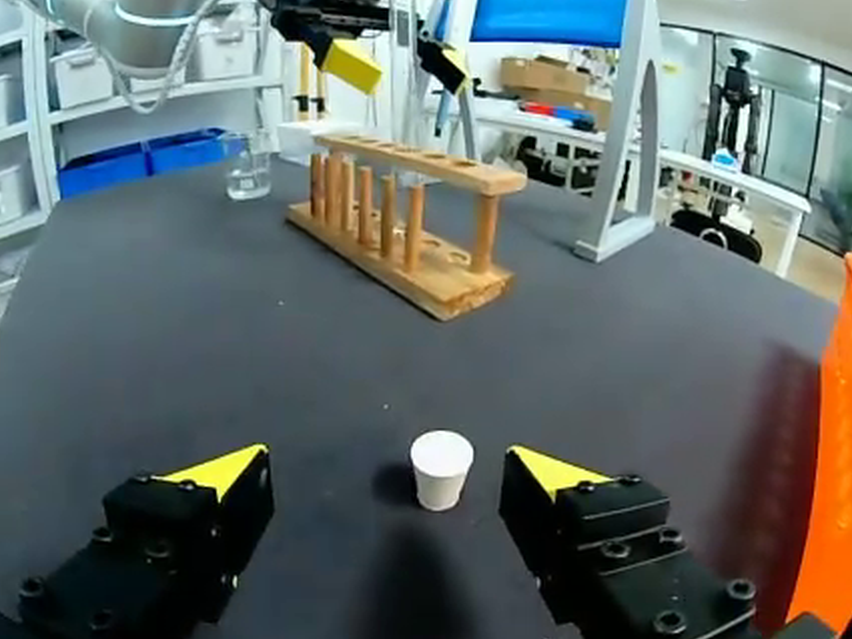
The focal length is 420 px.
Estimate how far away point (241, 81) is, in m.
1.62
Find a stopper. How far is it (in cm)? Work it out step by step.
Location: (444, 469)
Edges: (413, 471), (468, 471)
Size in pixels = 468 - 413 = 55 px
Actual size ≈ 1.8 cm
Distance = focal length × actual size / size in pixels = 420 × 1.8 / 55 = 13.7 cm
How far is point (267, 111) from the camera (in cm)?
216.8
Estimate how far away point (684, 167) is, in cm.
139.6
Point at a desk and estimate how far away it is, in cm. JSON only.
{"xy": [241, 297], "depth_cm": 28.1}
